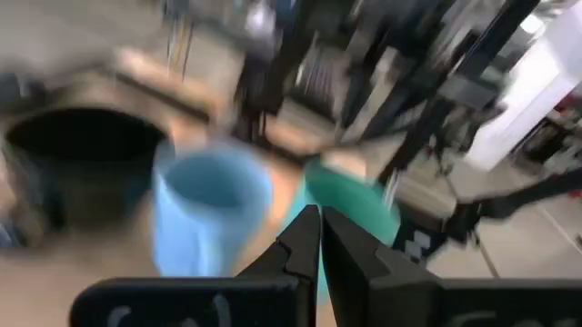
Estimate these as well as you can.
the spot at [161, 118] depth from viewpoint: 65.4cm
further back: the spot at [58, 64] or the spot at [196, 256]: The spot at [58, 64]
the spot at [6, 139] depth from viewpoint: 19.8cm
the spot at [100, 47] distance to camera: 252.6cm
